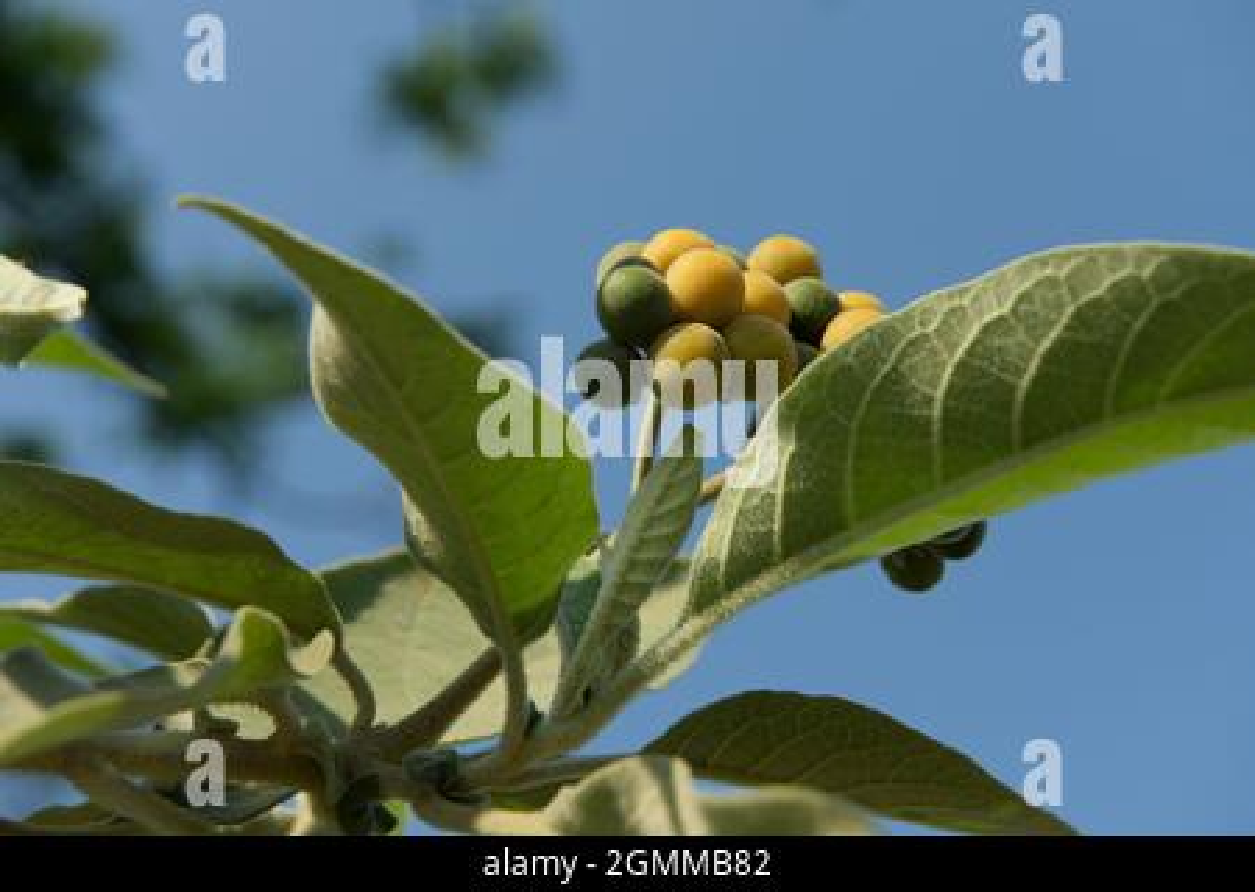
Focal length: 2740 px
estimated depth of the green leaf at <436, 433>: 36cm.
